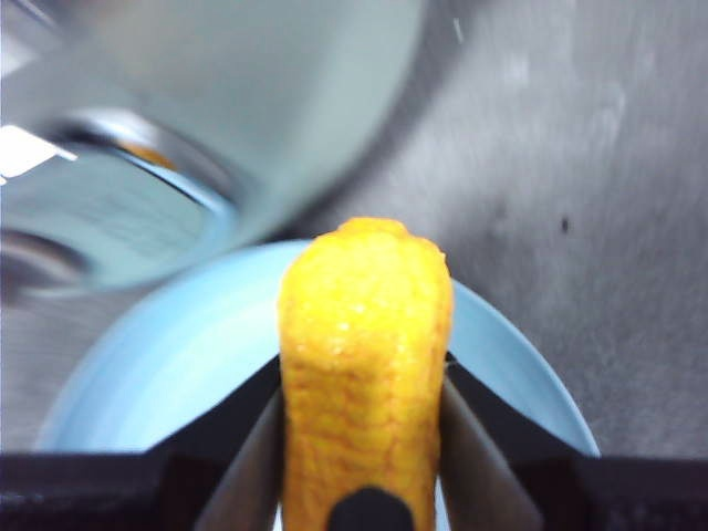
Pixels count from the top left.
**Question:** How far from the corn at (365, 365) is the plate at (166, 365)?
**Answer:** 13.9 centimeters

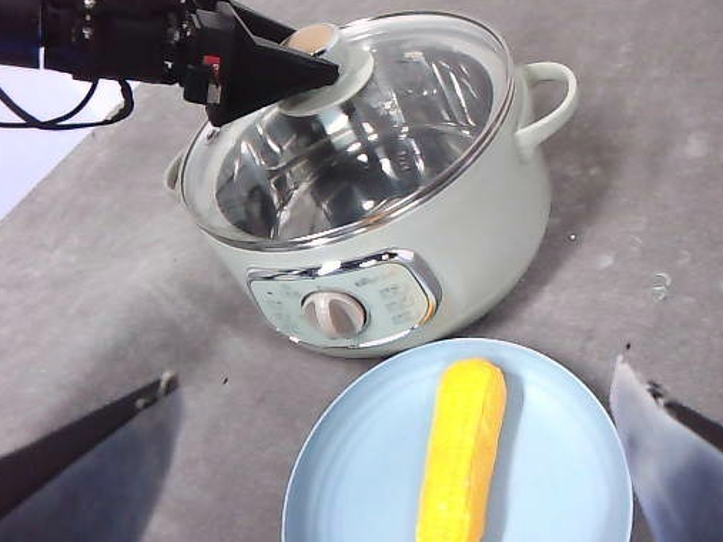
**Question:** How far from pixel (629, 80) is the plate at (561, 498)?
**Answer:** 38.0 centimeters

